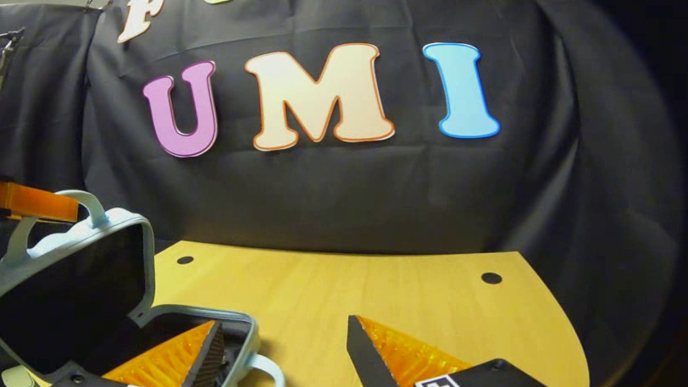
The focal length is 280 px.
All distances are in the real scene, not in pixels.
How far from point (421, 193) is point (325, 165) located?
0.274 meters

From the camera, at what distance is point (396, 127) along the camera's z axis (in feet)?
2.278

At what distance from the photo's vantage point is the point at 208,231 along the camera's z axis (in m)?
0.785

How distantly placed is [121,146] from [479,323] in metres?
1.199

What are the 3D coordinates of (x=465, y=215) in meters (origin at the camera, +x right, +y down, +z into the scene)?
(0.356, 0.065, 0.727)

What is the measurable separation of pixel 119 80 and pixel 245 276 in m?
0.921

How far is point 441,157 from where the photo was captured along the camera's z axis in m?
0.701

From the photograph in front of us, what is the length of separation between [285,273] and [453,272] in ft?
1.462

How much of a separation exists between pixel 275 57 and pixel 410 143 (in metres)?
0.456

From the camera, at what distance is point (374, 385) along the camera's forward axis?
9.2 cm

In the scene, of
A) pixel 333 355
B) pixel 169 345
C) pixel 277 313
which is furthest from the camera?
pixel 277 313

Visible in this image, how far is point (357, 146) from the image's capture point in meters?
0.708

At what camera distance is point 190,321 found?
38.4 cm

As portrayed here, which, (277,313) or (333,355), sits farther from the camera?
(277,313)

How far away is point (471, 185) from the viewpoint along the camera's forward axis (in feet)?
2.325

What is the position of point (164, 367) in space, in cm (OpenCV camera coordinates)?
(-6.9, 8.4, 7.1)

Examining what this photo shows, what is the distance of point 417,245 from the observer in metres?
0.755

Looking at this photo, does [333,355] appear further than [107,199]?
No

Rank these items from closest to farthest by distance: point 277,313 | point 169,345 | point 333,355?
point 169,345 < point 333,355 < point 277,313

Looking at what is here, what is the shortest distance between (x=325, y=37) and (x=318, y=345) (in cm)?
83.8

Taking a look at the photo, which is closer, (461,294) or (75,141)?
(461,294)

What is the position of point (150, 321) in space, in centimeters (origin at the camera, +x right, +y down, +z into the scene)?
(-33.8, 26.8, 34.5)

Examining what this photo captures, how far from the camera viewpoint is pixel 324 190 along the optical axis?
2.419 ft
